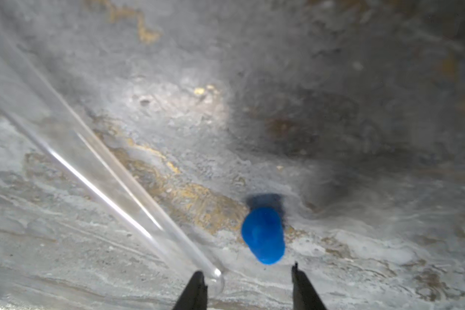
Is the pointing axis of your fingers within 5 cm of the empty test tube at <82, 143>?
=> nope
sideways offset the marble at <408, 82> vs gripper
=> right by 4.2 cm
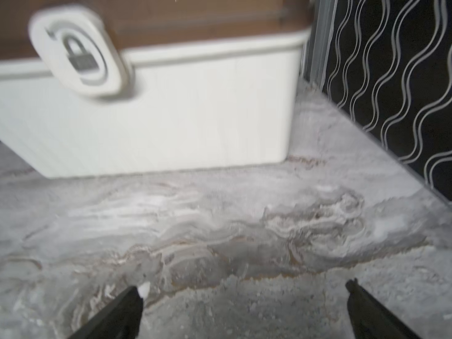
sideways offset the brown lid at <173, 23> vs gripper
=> left by 5.2 cm
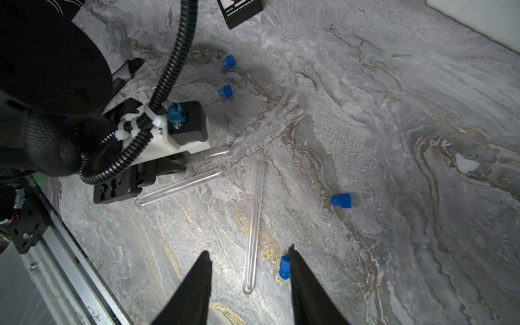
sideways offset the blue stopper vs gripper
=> right by 3.6 cm
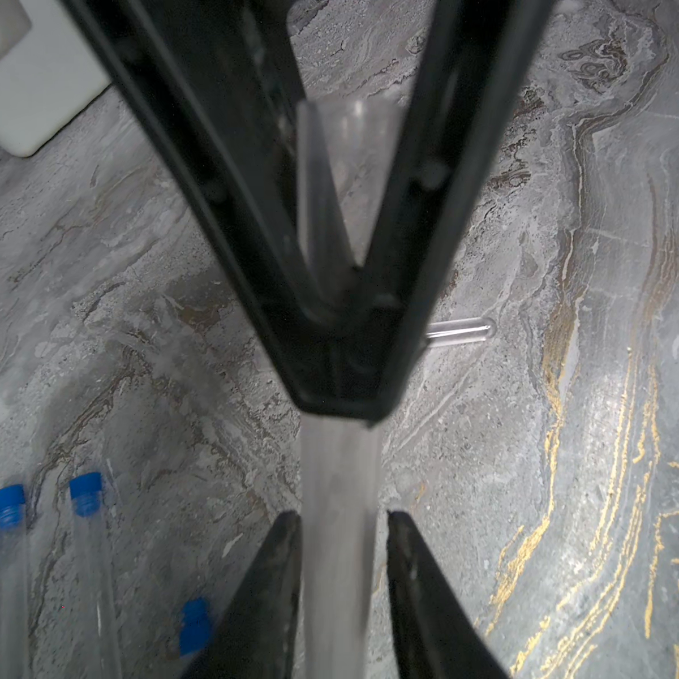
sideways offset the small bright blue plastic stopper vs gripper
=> left by 20.7 cm
